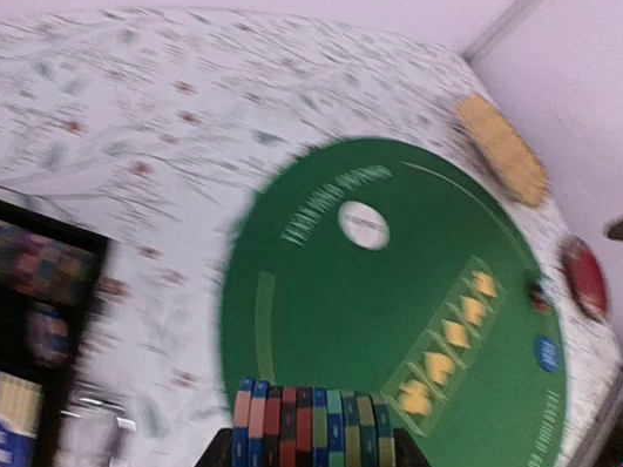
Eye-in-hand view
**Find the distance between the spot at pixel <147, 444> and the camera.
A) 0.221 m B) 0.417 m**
A)

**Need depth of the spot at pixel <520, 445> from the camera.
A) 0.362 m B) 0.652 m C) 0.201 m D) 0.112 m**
A)

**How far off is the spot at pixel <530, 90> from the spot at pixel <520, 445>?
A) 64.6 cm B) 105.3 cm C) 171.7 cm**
A)

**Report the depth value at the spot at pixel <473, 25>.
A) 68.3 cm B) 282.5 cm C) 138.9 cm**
A)

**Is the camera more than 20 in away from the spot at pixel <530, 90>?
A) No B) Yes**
B)

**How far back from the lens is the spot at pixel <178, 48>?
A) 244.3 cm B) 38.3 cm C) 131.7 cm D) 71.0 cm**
B)

